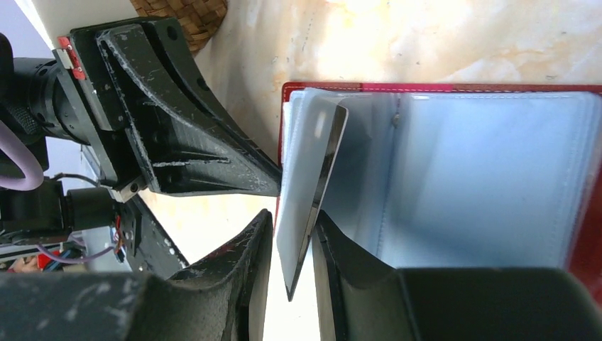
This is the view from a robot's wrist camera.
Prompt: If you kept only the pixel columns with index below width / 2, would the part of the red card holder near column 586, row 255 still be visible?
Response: no

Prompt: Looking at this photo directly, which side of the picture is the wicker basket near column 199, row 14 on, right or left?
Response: left

